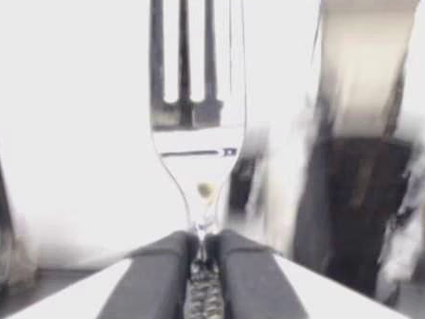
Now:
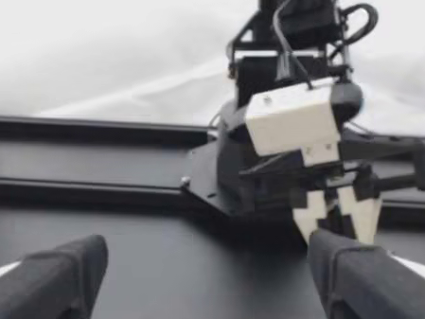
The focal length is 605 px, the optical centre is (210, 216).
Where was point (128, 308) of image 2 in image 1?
out of view
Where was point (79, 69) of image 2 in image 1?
[125, 213]
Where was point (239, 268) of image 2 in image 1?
out of view
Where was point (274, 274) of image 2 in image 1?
out of view
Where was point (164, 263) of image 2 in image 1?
out of view
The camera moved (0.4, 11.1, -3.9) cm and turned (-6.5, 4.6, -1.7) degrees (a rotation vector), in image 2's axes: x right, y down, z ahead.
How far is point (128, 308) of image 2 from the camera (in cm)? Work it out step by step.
Match in image 1: out of view, so can't triangulate
Estimated depth: about 53.5 cm
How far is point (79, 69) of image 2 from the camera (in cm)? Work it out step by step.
Match in image 1: (125, 213)
Lens distortion: small
With the camera's turn undone = (125, 213) rotated by (6.5, -4.6, 1.7) degrees = (75, 140)
Parallax in y = 140 - 69 = 71 px
Pixels from centre = 140 - 216 = -76 px
Depth = (focal length * move down - pixels from centre * move ahead) / parallax = (605 * 11.1 - (-76) * (-3.9)) / 71 = (6715.5 - 296.4) / 71 = 6419.1 / 71 = 90.4 cm
